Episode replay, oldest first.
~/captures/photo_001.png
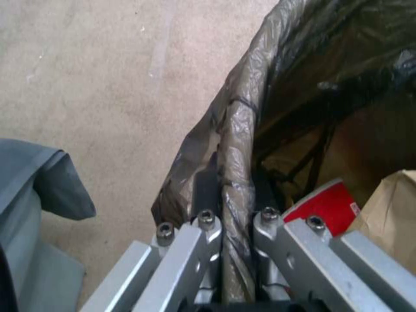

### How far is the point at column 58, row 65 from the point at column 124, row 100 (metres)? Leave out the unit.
0.264

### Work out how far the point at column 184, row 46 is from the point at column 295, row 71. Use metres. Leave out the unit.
0.607

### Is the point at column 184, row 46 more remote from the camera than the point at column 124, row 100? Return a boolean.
True

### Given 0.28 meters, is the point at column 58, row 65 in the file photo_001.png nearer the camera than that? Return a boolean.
False

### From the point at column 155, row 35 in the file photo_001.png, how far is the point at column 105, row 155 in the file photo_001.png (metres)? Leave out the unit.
0.384

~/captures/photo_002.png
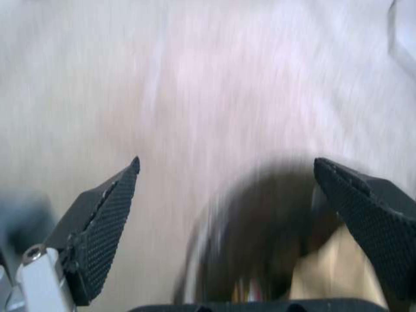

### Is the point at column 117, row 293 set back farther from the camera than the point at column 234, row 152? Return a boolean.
False

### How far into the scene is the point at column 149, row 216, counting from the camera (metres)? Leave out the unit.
0.403

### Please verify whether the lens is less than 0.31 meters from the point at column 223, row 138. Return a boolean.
False

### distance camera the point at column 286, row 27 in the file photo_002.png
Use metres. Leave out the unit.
0.681

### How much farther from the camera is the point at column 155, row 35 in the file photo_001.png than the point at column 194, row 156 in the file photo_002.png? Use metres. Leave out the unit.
0.291

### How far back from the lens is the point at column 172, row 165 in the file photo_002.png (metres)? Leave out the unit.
0.449

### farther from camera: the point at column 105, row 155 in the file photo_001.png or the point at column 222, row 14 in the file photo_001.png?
point at column 222, row 14 in the file photo_001.png

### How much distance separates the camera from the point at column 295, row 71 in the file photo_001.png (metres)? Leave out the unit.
0.188

